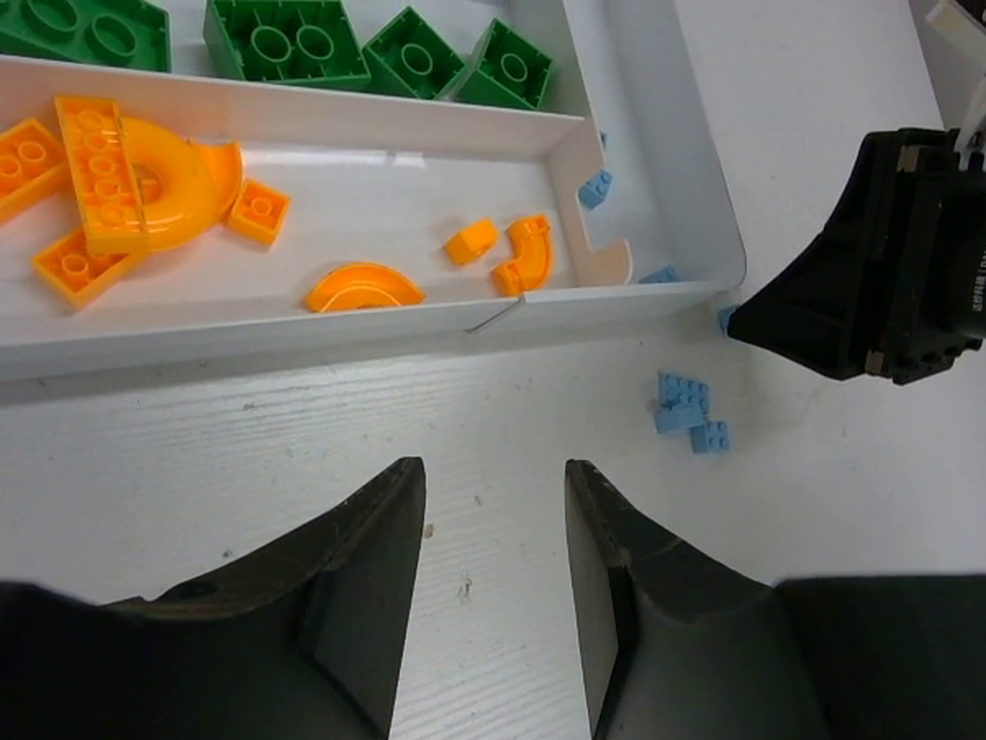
A stop to keep the one-stud pale blue brick at pixel (711,437) from being shoved away by the gripper should go on which side of the one-stud pale blue brick at pixel (711,437), left or right, in the camera's view?
right
Suppose a half-photo thumbnail must include the one-stud pale blue brick at pixel (711,437). Which half, right or left, should it show?
right
